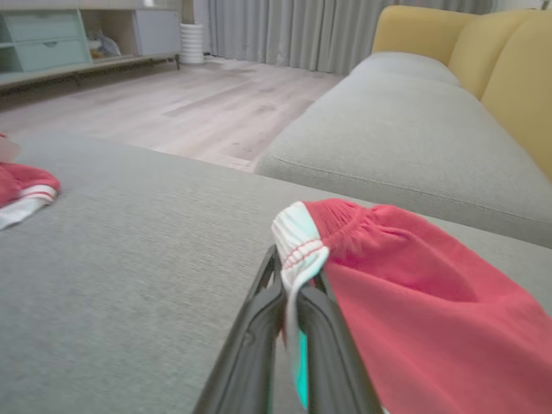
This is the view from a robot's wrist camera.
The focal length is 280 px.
Prompt: Camera-wise, point [194, 335] or the shelf at [52, 54], which is closer?
Options: the shelf at [52, 54] | point [194, 335]
Response: point [194, 335]

Prompt: Check whether the distance from the camera to point [0, 42] exceeds 3100 mm.
Options: No | Yes
Response: No

Prompt: whats closer to the camera point [109, 184] or point [544, 191]
Options: point [544, 191] | point [109, 184]
Response: point [109, 184]

Prompt: What's the as-the-crow-flies distance from point [109, 184] to the shelf at [52, 54]?
Options: 2082 mm | 4743 mm | 1380 mm | 3143 mm
Response: 2082 mm

Prompt: How far off is point [46, 348] from point [315, 62]?
Options: 3681 mm | 6247 mm
Response: 3681 mm

Prompt: Tell me the distance from the viewpoint to point [158, 33].
Options: 4763 mm | 2484 mm
Response: 2484 mm

Prompt: depth of point [315, 62]
Options: 3360 mm | 1327 mm | 2112 mm
Response: 3360 mm

Prompt: I'd like the distance from the camera to point [46, 348].
Options: 159 mm | 261 mm
Response: 159 mm

